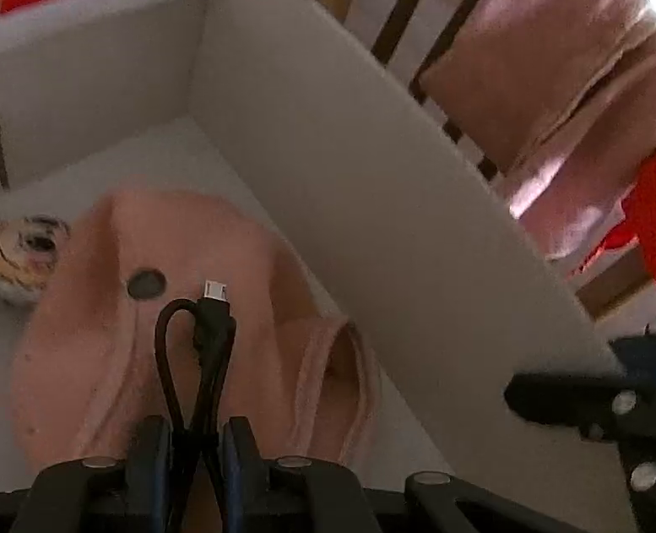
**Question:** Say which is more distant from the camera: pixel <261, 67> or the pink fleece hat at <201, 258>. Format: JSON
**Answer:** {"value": "pixel <261, 67>"}

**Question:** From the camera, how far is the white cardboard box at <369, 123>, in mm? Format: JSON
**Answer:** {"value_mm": 211}

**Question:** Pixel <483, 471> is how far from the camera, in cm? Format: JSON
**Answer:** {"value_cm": 23.8}

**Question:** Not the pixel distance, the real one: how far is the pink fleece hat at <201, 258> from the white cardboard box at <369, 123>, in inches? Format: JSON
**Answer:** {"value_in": 2.9}

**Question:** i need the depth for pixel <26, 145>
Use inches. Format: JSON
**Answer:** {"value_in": 9.5}

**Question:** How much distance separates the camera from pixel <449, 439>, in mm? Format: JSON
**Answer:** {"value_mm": 250}

